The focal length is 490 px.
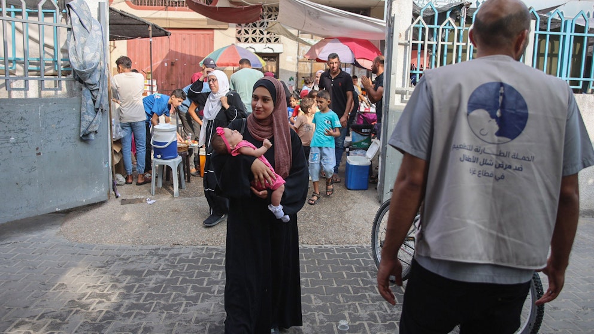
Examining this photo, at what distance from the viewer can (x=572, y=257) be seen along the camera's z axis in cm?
519

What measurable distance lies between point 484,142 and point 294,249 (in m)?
1.90

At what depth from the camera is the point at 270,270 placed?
3.31 metres

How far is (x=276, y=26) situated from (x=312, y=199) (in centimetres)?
1071

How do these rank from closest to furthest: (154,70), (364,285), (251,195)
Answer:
(251,195) → (364,285) → (154,70)

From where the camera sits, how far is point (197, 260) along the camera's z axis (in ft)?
16.1

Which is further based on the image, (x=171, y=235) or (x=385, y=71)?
(x=385, y=71)

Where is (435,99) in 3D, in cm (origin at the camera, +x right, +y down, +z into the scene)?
(52, -25, 184)

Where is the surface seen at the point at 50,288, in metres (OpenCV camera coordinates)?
(-2.10, 1.04, 4.18)

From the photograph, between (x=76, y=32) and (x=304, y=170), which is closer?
(x=304, y=170)

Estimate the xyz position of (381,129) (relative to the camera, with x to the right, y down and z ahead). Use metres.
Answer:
(1.23, -0.55, 7.15)

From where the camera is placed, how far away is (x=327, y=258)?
5.03 m

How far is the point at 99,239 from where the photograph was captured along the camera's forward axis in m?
5.49

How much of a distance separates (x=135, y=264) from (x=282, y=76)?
1478 cm

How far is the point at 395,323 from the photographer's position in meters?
3.71

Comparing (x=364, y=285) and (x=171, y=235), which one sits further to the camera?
(x=171, y=235)

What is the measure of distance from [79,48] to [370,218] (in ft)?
13.7

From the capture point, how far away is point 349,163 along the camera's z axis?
745 cm

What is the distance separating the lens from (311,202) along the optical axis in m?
6.84

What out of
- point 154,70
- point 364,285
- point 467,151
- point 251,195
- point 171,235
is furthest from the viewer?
point 154,70

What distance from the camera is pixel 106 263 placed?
188 inches

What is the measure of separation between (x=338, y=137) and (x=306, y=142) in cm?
94

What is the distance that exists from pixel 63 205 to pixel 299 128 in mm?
3283
